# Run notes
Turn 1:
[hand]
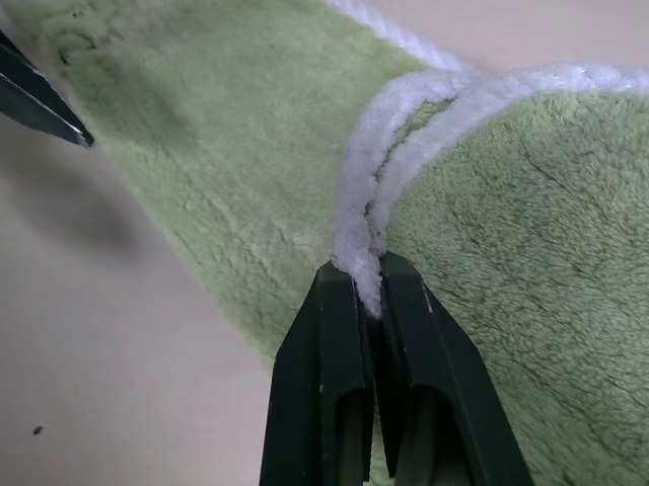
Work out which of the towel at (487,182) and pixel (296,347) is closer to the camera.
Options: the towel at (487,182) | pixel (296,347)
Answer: pixel (296,347)
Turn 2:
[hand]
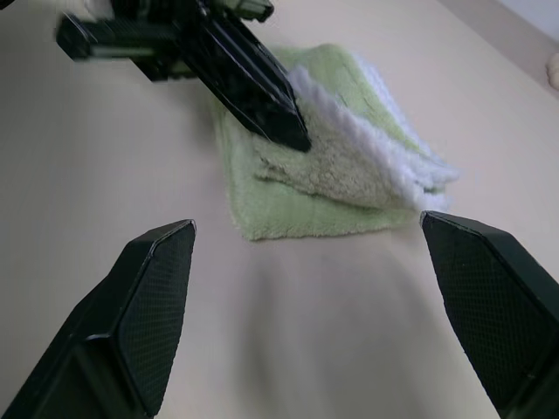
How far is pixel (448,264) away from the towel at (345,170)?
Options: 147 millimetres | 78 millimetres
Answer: 78 millimetres
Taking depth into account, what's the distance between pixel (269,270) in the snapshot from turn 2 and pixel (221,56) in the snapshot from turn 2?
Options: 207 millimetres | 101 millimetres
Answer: 101 millimetres
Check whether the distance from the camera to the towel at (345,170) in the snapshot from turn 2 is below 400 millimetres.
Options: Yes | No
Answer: Yes
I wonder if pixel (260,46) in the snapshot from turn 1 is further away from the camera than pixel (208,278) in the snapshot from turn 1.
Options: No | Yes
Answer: Yes
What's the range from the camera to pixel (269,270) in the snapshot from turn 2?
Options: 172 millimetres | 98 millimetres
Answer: 172 millimetres
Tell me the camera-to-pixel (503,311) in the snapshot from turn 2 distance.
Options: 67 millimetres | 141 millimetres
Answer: 67 millimetres
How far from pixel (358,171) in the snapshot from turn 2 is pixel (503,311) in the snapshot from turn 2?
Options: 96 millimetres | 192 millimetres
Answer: 96 millimetres
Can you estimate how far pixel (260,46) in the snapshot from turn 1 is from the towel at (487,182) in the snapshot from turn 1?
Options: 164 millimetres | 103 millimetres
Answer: 103 millimetres
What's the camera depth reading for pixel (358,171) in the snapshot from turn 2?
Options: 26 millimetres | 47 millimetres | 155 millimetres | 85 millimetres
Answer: 155 millimetres
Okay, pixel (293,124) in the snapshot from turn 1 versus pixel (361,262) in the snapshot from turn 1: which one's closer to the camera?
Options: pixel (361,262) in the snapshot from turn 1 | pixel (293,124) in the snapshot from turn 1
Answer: pixel (361,262) in the snapshot from turn 1
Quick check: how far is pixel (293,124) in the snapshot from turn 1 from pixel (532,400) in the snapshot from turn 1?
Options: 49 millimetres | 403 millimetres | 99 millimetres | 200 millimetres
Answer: 99 millimetres
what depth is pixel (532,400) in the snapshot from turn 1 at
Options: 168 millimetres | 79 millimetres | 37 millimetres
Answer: 79 millimetres
